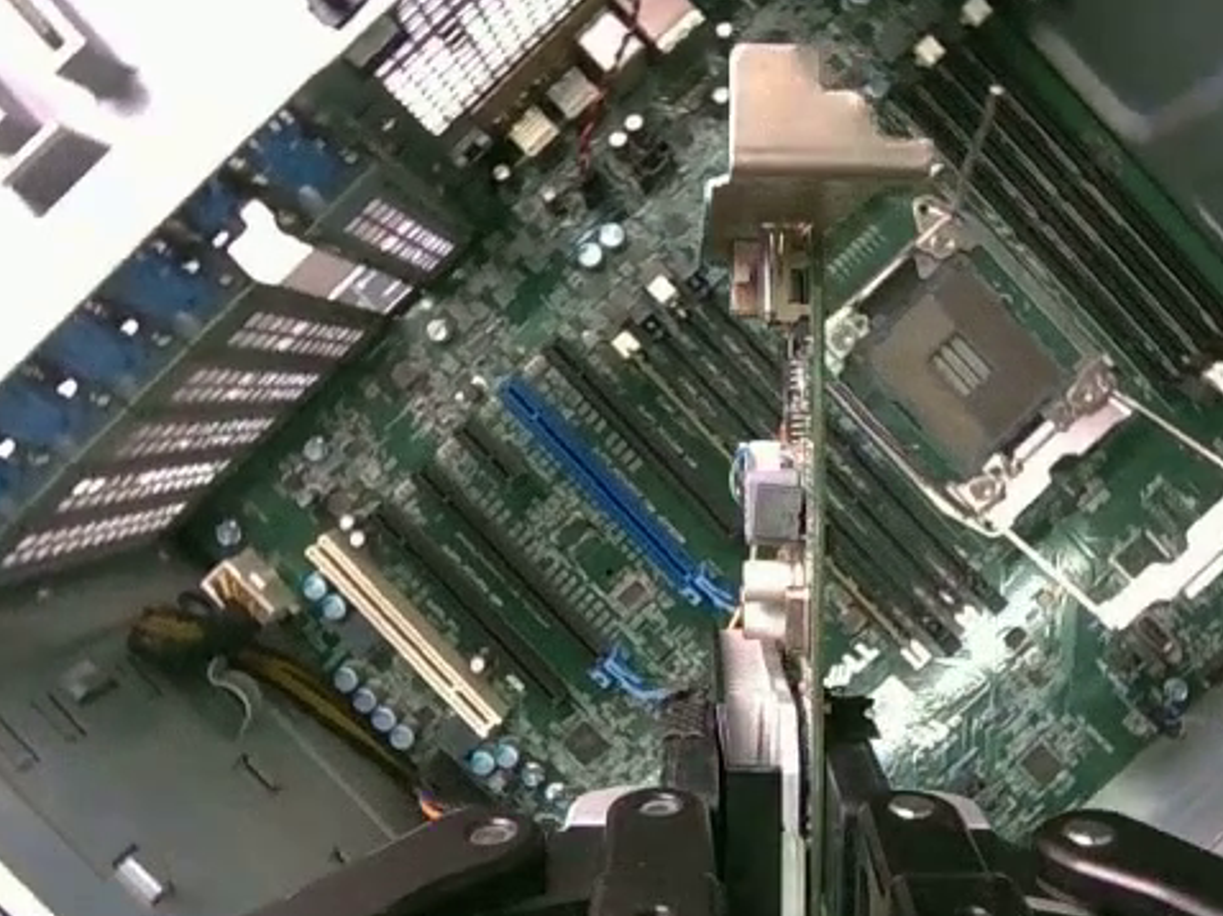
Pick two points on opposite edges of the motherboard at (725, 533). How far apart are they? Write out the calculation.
True span: about 30.4 cm
Edge pixels: (471, 777), (1123, 155)
Span in the image = sqrt((1123 - 471)^2 + (777 - 155)^2) = 901 px
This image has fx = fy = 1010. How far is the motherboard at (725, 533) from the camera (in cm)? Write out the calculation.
Distance = focal length * true span / span in the image = 1010 * 30.4 / 901 = 34.1 cm
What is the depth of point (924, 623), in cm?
34.0
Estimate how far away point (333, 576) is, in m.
0.330
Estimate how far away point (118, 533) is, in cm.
29.7
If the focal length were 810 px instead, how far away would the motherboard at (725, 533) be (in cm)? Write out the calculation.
Distance = focal length * true span / span in the image = 810 * 30.4 / 901 = 27.3 cm
